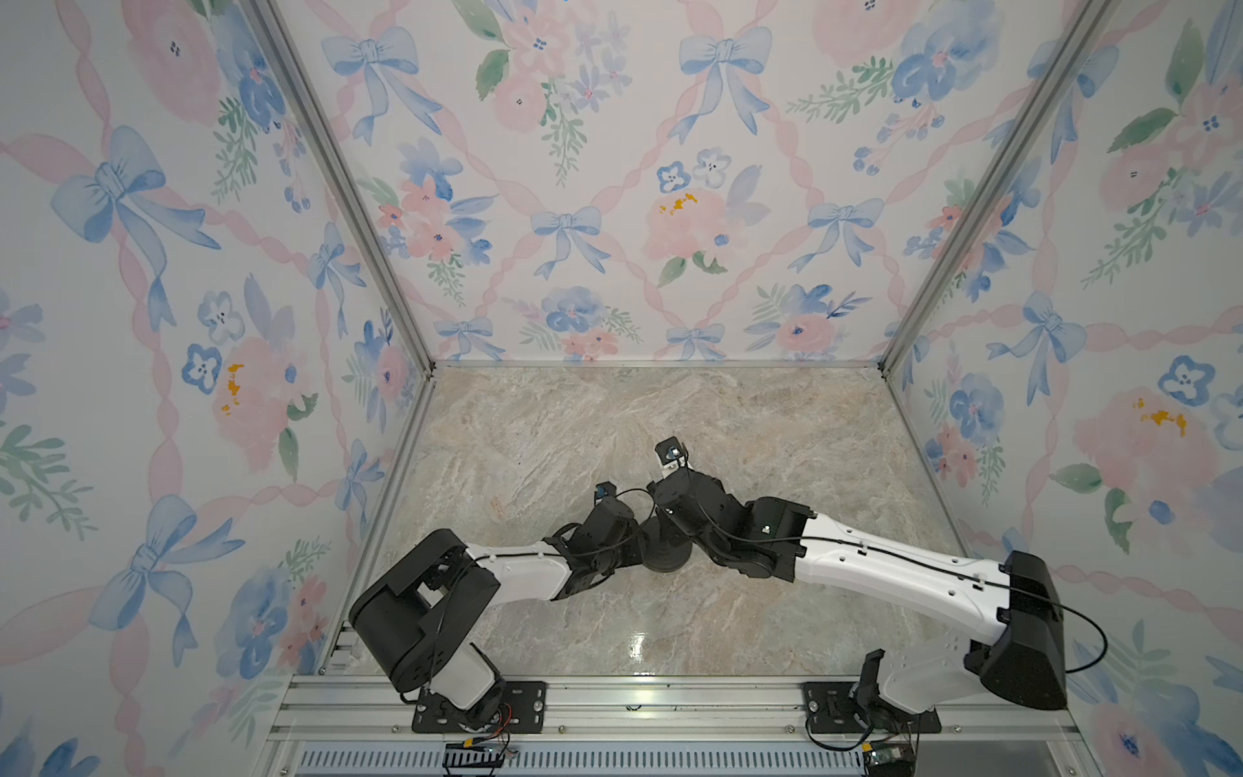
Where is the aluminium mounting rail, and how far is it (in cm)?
(715, 728), 75.0 cm
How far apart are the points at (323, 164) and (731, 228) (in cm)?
76.1
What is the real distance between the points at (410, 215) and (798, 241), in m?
0.79
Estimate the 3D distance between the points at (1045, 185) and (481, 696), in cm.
117.3
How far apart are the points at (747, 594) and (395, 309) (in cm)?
95.6
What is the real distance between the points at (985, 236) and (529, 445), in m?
1.01
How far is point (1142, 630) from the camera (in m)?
0.65
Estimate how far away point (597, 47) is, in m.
0.76
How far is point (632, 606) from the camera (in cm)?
86.1
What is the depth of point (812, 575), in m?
0.50
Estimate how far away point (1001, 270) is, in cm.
89.6
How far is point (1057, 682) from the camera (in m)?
0.41
